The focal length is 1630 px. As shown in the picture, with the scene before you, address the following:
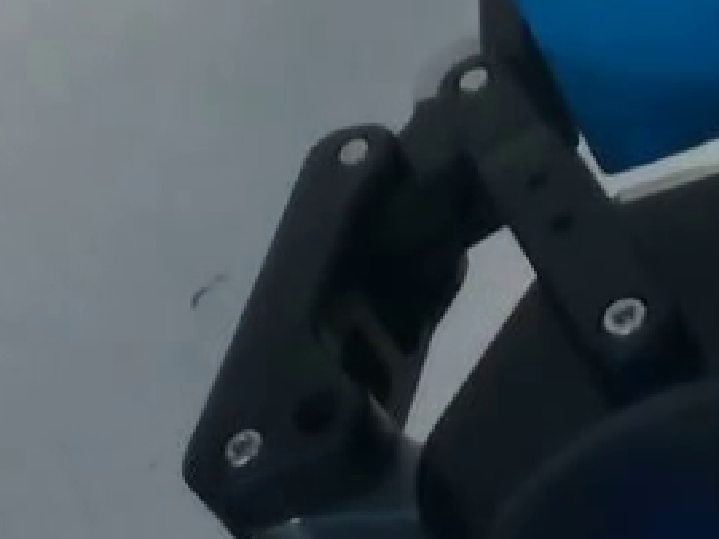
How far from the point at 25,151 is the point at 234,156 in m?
0.056

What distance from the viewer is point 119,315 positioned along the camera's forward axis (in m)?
0.480

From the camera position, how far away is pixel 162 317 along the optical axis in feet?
1.575

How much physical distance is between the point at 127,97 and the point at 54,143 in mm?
25

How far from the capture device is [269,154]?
446 mm

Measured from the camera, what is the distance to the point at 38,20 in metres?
0.427

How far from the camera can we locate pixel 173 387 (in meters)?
0.495

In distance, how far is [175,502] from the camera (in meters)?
0.520

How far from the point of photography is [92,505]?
52.3 cm

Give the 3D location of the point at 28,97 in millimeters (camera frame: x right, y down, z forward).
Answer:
(-87, -46, 441)

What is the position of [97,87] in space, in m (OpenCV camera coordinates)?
(-0.069, -0.048, 0.438)

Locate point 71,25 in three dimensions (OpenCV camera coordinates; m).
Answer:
(-0.074, -0.063, 0.428)

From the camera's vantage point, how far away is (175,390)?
0.495 meters

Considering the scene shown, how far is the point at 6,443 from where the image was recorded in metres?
0.511
